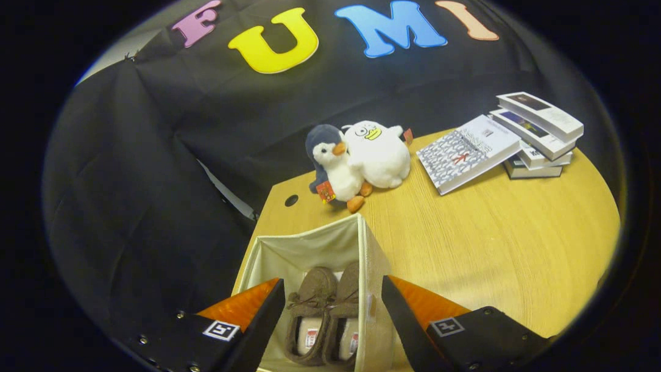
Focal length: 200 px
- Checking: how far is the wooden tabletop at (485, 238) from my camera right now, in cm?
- 28.4 cm.
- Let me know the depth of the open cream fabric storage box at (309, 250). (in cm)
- 31.8 cm.
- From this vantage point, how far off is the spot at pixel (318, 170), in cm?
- 50.3 cm.
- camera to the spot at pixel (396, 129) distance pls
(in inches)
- 20.1 in.
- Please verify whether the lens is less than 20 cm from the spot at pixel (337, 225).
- Nope.
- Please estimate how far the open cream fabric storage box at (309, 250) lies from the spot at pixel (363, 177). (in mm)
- 273 mm.
